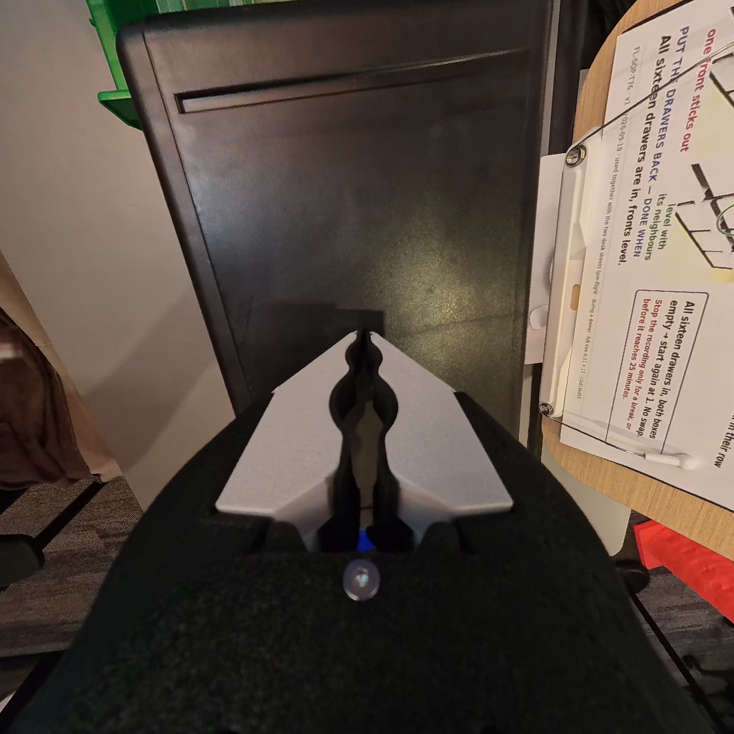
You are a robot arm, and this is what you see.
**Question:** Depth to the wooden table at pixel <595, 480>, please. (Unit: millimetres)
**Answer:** 274 millimetres

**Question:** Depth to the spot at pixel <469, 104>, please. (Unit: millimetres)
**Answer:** 122 millimetres

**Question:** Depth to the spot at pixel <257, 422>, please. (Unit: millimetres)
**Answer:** 85 millimetres

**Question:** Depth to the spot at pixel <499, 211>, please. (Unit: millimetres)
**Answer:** 137 millimetres

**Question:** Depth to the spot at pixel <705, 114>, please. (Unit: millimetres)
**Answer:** 162 millimetres

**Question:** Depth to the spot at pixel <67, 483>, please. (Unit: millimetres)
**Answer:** 514 millimetres

